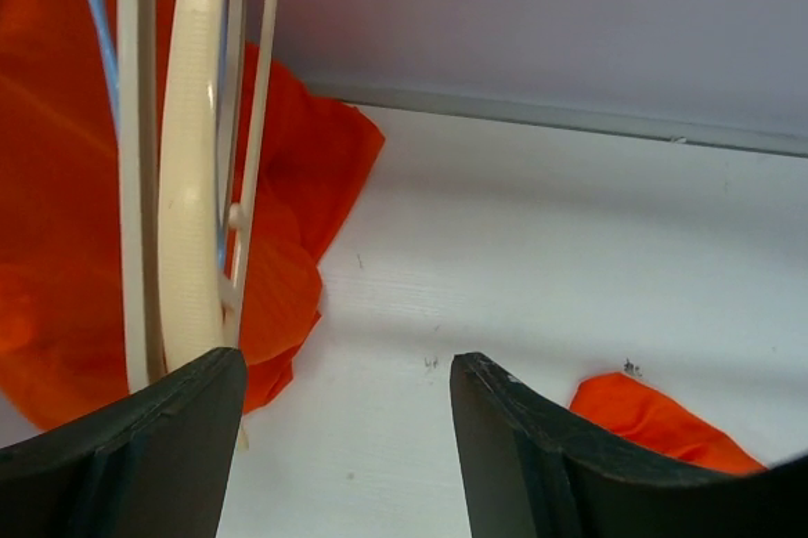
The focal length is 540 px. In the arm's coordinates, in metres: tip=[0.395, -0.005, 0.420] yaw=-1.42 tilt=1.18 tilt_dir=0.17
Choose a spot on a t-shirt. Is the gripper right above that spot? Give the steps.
T-shirt: at (648, 422)
Spot straight below the gripper: (377, 436)
Error right in the image ≈ 0.251 m
Error up in the image ≈ 0.010 m
Image right, in the arm's axes = (cos(yaw), sin(yaw)) = (cos(-1.42), sin(-1.42)) = (0.150, -0.989)
Image up, in the arm's axes = (-sin(yaw), cos(yaw)) = (0.989, 0.150)
Move = error right × image right + error up × image up = 0.251 × (0.150, -0.989) + 0.010 × (0.989, 0.150) = (0.048, -0.247) m
New position = tip + move = (0.395, -0.005) + (0.048, -0.247) = (0.443, -0.252) m
Length of the move = √(0.048² + (-0.247)²) = 0.252 m
Lined up (within 0.02 m)? 0.252 ≥ 0.02, so no
